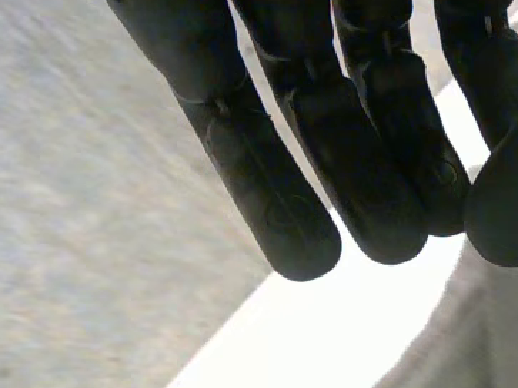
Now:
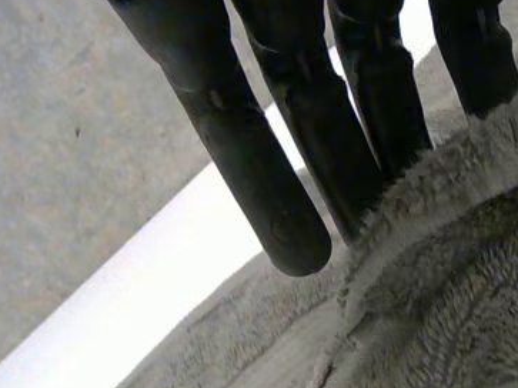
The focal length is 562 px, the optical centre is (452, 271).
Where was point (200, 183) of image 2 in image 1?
out of view
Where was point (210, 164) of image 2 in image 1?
[171, 386]
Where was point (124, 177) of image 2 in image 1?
out of view
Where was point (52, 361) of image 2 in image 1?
out of view
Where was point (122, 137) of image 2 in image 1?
[60, 370]
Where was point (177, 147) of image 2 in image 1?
[130, 371]
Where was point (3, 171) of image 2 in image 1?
out of view
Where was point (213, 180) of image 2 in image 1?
out of view
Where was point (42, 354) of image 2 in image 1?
out of view
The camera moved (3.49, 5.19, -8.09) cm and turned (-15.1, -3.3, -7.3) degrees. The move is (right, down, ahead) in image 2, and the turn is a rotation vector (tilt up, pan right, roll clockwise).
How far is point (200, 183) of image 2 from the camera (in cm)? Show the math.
Same point in image 1: out of view, so can't triangulate
Depth ≈ 57.1 cm
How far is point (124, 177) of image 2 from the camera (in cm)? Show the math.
Same point in image 1: out of view, so can't triangulate
Depth ≈ 55.6 cm
